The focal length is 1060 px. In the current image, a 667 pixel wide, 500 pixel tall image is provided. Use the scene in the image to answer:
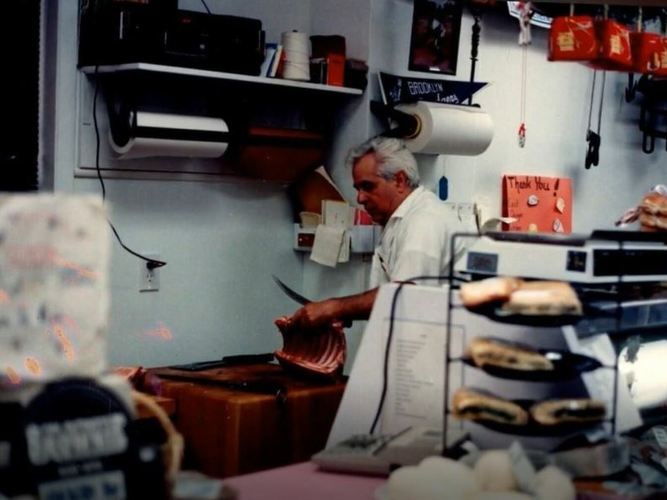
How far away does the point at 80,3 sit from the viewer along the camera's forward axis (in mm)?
3550

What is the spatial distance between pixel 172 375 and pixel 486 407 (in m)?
1.43

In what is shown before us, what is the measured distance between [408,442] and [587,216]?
4103mm

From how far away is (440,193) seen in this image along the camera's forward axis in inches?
189

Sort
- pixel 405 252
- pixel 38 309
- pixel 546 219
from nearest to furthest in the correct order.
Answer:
pixel 38 309, pixel 405 252, pixel 546 219

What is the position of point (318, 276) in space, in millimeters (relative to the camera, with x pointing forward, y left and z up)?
(4599, 67, -114)

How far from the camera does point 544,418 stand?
1.90m

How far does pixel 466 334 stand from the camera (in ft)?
7.01

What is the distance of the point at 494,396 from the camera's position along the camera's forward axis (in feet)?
6.37

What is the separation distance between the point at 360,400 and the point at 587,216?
3.90 m

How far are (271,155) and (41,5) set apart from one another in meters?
1.15

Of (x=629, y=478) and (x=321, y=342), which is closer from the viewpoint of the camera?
(x=629, y=478)

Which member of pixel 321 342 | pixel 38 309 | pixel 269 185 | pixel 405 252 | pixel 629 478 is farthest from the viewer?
pixel 269 185

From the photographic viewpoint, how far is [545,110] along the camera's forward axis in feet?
18.0

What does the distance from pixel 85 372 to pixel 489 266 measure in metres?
1.08

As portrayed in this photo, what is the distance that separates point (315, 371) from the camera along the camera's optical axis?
121 inches

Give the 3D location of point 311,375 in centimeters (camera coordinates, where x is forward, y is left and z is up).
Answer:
(307, 6, -36)

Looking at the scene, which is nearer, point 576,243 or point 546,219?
point 576,243

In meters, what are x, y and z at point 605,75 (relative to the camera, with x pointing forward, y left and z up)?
(5.97, -1.53, 0.99)

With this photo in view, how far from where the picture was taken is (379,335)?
2263 millimetres

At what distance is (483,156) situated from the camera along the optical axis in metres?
5.09

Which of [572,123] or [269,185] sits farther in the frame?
[572,123]

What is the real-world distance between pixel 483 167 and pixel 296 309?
123 centimetres
